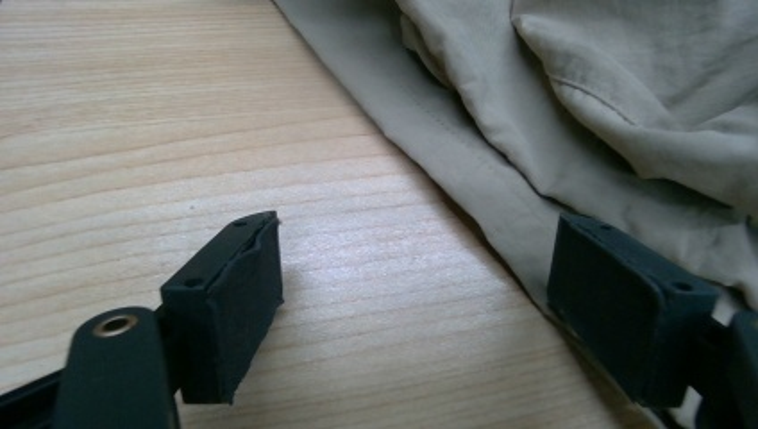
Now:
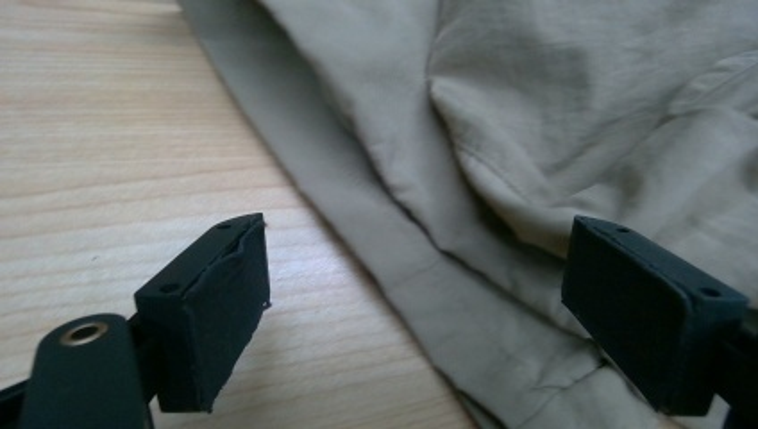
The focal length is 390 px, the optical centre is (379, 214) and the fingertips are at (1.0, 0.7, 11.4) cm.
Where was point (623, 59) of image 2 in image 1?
out of view
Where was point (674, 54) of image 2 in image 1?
out of view
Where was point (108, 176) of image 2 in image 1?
[197, 130]
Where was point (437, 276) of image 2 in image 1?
[540, 221]
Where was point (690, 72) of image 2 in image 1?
out of view
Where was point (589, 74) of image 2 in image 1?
out of view
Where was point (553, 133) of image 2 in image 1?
[669, 62]
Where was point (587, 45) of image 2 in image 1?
out of view
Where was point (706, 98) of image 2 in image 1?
out of view
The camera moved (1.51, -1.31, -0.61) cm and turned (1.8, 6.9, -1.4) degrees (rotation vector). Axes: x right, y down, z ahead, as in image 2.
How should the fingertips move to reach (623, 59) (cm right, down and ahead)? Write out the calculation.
Match in image 1: out of view, so can't triangulate
Depth ≈ 13.6 cm
Right of the camera = (x − centre x) × depth / focal length = (623 − 379) × 13.6 / 390 = 8.5 cm
Down from the camera = (y − centre y) × depth / focal length = (59 − 214) × 13.6 / 390 = -5.4 cm
From the fingertips = (right, down, depth) − fingertips = (8.5, -5.4, 13.6) − (1.0, 0.7, 11.4) = (7.5, -6.1, 2.2) cm
Between the fingers? no
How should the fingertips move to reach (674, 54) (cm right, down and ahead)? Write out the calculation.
Match in image 1: out of view, so can't triangulate
Depth ≈ 13.5 cm
Right of the camera ≈ 10.4 cm
Down from the camera ≈ -5.6 cm
From the fingertips = (right, down, depth) − fingertips = (10.4, -5.6, 13.5) − (1.0, 0.7, 11.4) = (9.4, -6.3, 2.1) cm
Between the fingers? no
